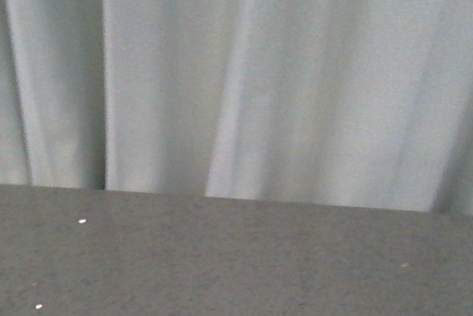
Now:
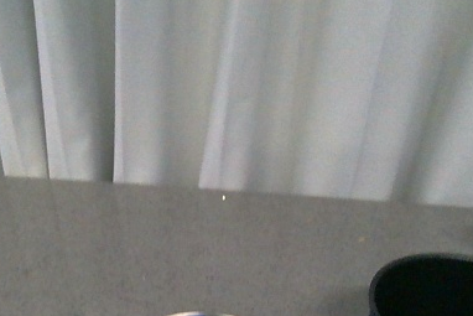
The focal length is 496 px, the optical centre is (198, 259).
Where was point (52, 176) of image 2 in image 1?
[34, 182]
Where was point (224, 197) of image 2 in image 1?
[237, 209]
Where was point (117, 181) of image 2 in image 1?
[110, 188]
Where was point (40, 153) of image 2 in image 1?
[20, 155]
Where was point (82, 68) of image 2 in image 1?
[65, 57]
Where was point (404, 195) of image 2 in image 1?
[448, 204]
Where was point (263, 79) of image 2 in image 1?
[284, 69]
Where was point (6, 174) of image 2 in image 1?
out of view
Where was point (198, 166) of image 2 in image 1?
[206, 170]
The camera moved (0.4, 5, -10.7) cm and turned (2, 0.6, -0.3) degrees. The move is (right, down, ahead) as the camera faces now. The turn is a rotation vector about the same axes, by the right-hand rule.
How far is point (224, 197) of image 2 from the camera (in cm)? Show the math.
Match in image 1: (237, 209)
Lens distortion: small
Corrected for the turn = (237, 209) rotated by (-2, -0.6, 0.3) degrees = (232, 227)
Disparity in y = 227 - 197 = 30 px
Pixels from centre = 227 - 259 = -32 px
Depth = (focal length * move down - pixels from centre * move ahead) / disparity = (496 * 5 - (-32) * (-10.7)) / 30 = (2480 - 342.4) / 30 = 2137.6 / 30 = 71.3 cm
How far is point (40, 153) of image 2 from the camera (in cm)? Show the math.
Match in image 1: (20, 155)
Lens distortion: small
Corrected for the turn = (20, 155) rotated by (-2, -0.6, 0.3) degrees = (16, 172)
Disparity in x = 16 - 40 = -24 px
Pixels from centre = 16 - 198 = -182 px
Depth = (focal length * move right - pixels from centre * move ahead) / disparity = (496 * 0.4 - (-182) * (-10.7)) / (-24) = (198.4 - 1947.4) / (-24) = -1749 / (-24) = 72.9 cm
